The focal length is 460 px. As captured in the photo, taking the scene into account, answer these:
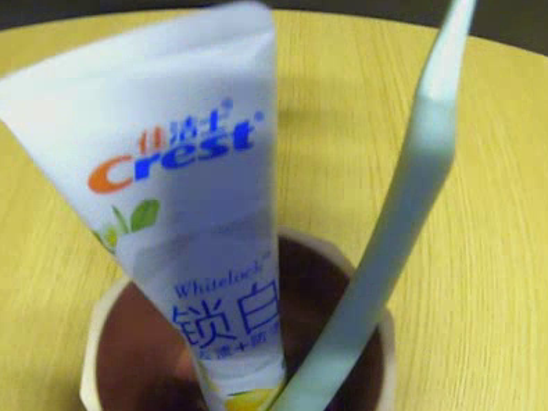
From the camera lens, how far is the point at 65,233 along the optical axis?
0.238 m

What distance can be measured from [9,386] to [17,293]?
0.202 ft

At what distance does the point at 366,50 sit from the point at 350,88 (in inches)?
2.08

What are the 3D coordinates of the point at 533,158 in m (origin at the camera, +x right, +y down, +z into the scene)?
(0.186, -0.045, 0.277)

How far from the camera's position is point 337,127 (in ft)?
0.923

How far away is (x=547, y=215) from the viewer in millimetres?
254

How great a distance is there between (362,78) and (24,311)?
0.923 feet

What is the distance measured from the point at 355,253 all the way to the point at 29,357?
0.618ft

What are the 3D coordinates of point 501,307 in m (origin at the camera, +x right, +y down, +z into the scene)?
(0.130, 0.056, 0.221)

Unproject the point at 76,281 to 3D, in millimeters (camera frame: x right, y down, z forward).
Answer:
(-107, 46, 223)

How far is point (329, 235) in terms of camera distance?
9.48 inches

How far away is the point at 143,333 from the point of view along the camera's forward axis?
132mm

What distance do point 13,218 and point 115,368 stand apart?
17.8cm

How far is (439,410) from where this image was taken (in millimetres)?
192

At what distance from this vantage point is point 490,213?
25.2 centimetres

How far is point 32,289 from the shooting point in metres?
0.219

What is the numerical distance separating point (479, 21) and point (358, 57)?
0.373 feet

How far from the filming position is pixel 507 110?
0.300 m
